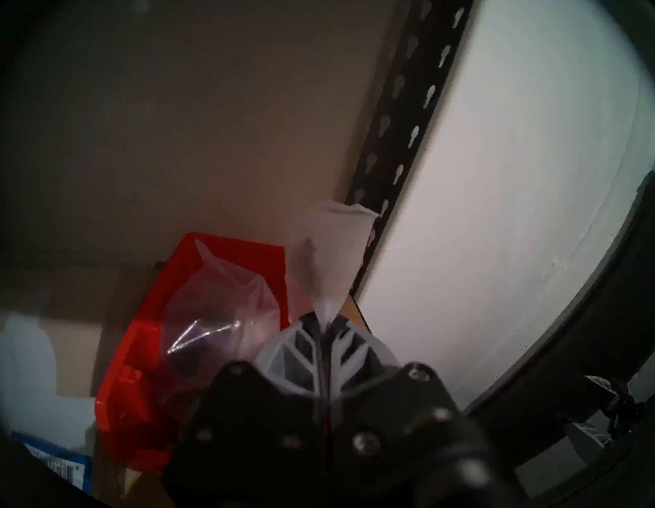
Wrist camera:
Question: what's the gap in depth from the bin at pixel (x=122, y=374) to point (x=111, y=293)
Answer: 0.063 meters

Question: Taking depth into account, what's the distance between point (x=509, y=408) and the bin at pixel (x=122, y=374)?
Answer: 0.986 meters

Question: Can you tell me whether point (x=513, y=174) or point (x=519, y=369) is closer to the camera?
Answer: point (x=513, y=174)

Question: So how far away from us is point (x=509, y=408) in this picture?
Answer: 0.680 meters

